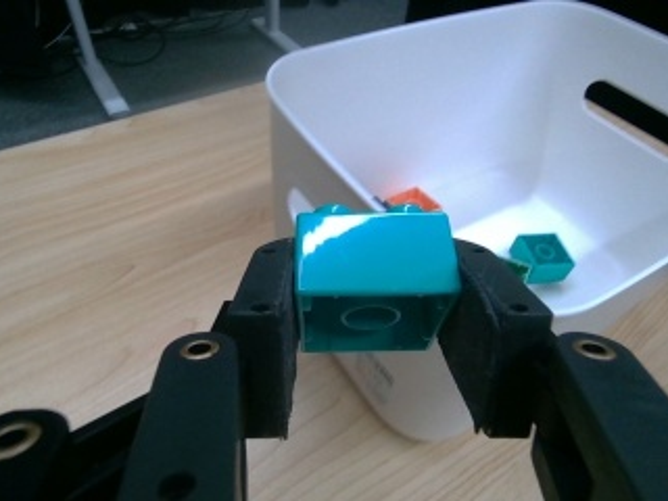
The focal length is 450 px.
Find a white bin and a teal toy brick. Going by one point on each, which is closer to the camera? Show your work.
White bin: at (508, 94), depth ≈ 34.8 cm
Teal toy brick: at (376, 278), depth ≈ 8.9 cm
Comparison: 8.9 < 34.8
Answer: teal toy brick
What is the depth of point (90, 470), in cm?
6.0
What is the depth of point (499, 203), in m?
0.383
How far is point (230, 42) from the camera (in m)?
1.886
